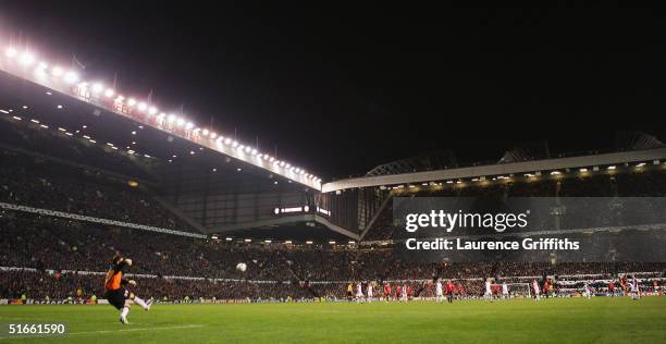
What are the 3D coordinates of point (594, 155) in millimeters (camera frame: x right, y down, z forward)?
(30033, -1936, 58906)

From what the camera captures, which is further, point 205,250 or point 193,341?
point 205,250

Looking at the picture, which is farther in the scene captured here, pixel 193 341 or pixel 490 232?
pixel 490 232

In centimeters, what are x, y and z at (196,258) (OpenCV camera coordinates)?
(-1708, 1082, 6419)

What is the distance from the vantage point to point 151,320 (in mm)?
15398

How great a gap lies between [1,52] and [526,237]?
58363mm

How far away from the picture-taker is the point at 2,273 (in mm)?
38375

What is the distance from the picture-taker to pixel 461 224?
226 feet

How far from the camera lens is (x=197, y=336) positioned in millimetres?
10047

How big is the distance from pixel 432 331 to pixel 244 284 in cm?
5553

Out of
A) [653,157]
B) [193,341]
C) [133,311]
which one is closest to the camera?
[193,341]

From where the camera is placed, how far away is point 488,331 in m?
10.4

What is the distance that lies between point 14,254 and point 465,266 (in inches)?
1946

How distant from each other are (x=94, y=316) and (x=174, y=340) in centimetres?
1062

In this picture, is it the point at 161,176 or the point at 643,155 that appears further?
the point at 161,176

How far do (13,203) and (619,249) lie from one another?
2498 inches

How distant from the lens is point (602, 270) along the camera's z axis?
56219mm

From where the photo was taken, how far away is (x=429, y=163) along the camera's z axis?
73375 mm

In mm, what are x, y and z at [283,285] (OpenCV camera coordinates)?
(-6692, 15369, 69375)

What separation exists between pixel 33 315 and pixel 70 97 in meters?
24.6

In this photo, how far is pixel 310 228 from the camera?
69.2 metres

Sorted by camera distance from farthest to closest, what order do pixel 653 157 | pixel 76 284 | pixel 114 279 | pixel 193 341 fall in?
pixel 653 157 → pixel 76 284 → pixel 114 279 → pixel 193 341

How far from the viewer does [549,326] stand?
446 inches
